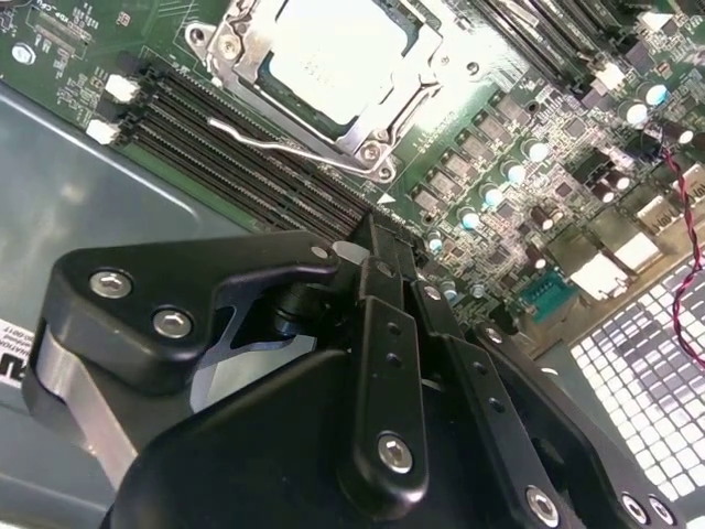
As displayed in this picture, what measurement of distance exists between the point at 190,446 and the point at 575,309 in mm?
213

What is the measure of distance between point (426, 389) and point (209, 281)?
50mm

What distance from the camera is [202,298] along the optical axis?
80 mm

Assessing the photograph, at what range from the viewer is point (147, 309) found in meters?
0.072

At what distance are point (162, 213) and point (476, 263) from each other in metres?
0.159

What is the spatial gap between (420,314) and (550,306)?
0.483 ft

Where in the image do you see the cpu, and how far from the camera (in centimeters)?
[332,56], 16.9 centimeters

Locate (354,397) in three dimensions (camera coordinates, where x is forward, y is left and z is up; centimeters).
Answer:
(7.3, -0.1, -2.3)

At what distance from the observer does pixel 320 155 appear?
0.651 ft

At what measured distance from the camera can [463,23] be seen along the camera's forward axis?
0.166 m

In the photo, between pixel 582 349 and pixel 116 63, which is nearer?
pixel 116 63

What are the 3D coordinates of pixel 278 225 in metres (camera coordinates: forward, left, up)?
(0.216, 0.036, 0.018)

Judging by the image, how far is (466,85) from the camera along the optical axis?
0.183 m

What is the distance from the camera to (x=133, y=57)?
163 millimetres

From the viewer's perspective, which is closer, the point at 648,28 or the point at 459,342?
the point at 459,342

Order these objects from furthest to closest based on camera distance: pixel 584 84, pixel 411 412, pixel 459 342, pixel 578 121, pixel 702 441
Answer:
pixel 578 121, pixel 584 84, pixel 702 441, pixel 459 342, pixel 411 412

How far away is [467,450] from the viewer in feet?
0.252

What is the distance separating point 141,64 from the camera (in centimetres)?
16.5
